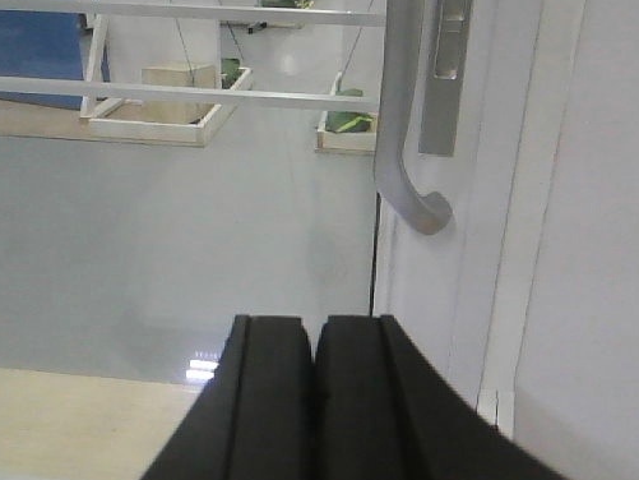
More than 40 cm between the camera and point [373, 26]? Reply YES or NO.

YES

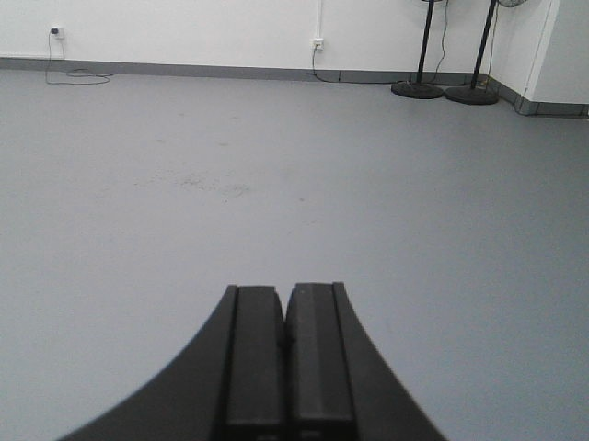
More than 200 cm between the camera and point [432, 86]? Reply YES or NO.

YES

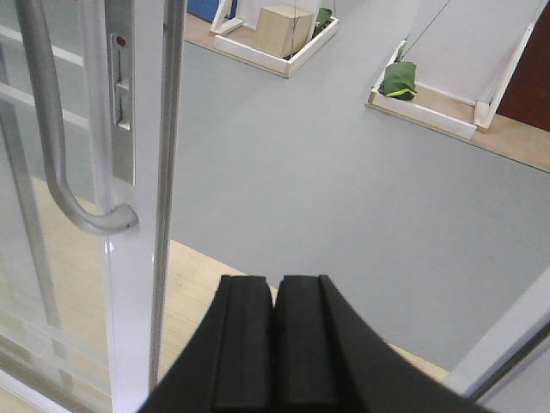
More than 61 cm between the camera and point [384, 331]? Reply YES or NO.

YES

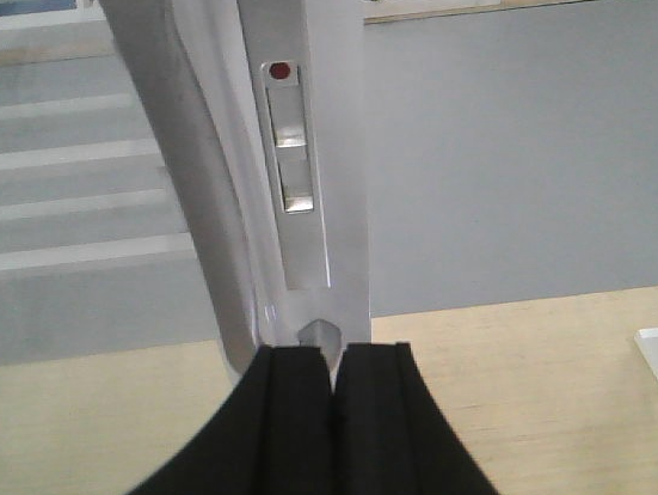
More than 70 cm between the camera and point [30, 256]? Reply YES or NO.

NO

